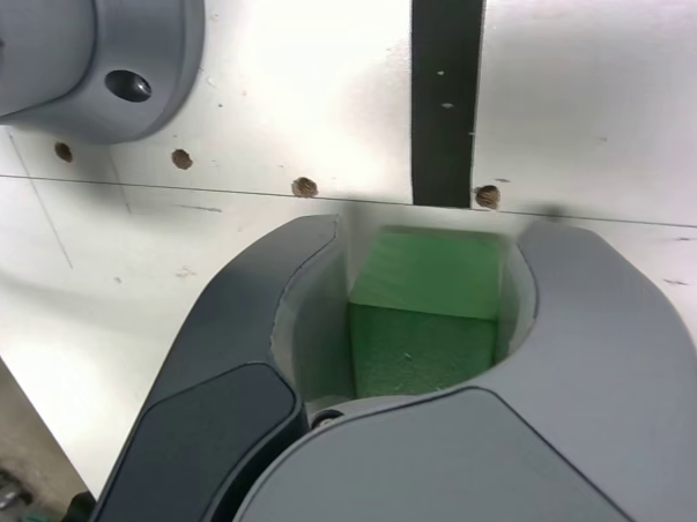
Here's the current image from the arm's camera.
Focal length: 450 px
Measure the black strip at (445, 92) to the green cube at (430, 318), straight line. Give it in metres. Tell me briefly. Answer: 0.069 metres
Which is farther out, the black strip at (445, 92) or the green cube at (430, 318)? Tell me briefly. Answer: The black strip is the more distant one.
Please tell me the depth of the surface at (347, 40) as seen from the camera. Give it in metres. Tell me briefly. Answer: I'd say 0.135 metres.
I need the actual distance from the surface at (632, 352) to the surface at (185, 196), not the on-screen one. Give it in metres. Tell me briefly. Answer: 0.165 metres or so.
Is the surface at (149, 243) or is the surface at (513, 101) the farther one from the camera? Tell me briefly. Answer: That would be the surface at (149, 243).
